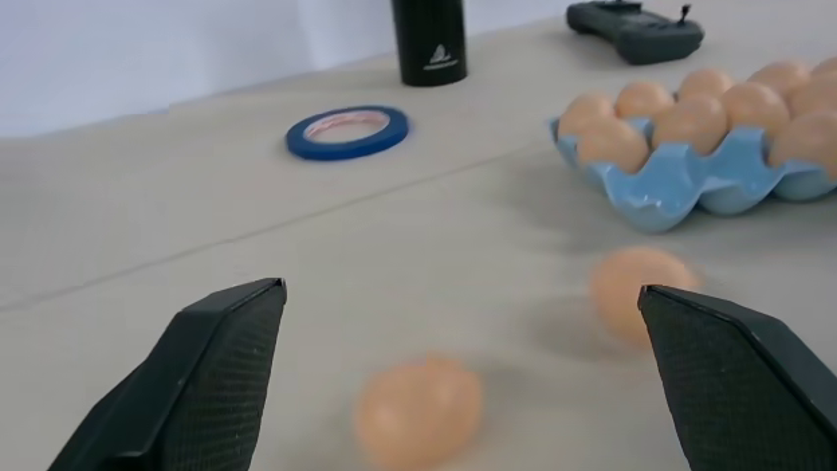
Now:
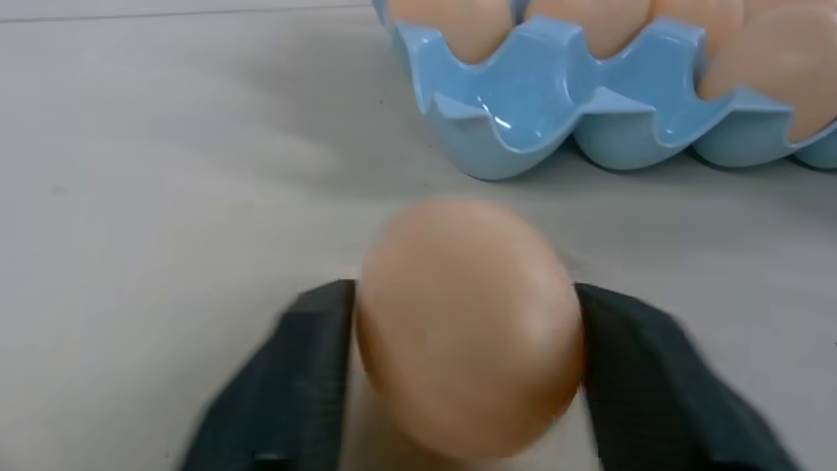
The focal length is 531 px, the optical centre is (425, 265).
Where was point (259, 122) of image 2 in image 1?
[517, 225]
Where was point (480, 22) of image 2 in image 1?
[633, 152]
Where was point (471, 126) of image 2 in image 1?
[647, 209]
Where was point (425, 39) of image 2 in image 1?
[607, 169]
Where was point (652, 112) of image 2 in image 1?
[739, 184]
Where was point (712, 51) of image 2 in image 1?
[772, 138]
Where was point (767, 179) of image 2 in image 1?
[829, 203]
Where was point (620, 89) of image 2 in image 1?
[719, 170]
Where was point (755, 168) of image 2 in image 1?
[819, 198]
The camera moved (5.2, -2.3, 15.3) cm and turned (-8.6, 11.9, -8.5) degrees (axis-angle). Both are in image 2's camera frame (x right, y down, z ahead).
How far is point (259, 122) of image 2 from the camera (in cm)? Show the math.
Same point in image 1: (517, 225)
Lens distortion: small
Corrected for the turn = (517, 225) rotated by (8.6, -11.9, 8.5) degrees = (418, 151)
Parallax in x = 418 - 259 = 159 px
Pixels from centre = 418 - 425 = -7 px
Depth = (focal length * move right - pixels from centre * move ahead) / parallax = (531 * 5.2 - (-7) * 15.3) / 159 = (2761.2 - (-107.1)) / 159 = 2868.3 / 159 = 18.0 cm
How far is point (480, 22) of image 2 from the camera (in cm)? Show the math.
Same point in image 1: (633, 152)
Lens distortion: small
Corrected for the turn = (633, 152) rotated by (8.6, -11.9, 8.5) degrees = (539, 99)
Parallax in y = 99 - 22 = 77 px
Pixels from centre = 99 - 265 = -166 px
Depth = (focal length * move down - pixels from centre * move ahead) / parallax = (531 * (-2.3) - (-166) * 15.3) / 77 = (-1221.3 - (-2539.8)) / 77 = 1318.5 / 77 = 17.1 cm
